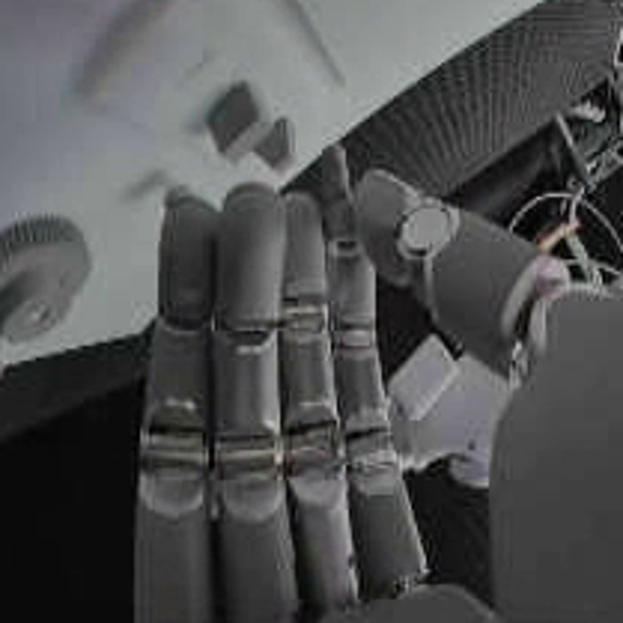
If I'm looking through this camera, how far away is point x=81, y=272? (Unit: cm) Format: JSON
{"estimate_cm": 18.3}

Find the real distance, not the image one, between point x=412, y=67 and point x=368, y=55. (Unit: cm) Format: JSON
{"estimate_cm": 4.7}

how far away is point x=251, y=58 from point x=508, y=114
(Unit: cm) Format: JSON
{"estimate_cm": 38.2}

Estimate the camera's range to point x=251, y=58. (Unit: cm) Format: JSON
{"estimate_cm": 15.4}

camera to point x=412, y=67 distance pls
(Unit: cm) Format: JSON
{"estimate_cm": 22.3}

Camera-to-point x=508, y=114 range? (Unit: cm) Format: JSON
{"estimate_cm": 42.1}

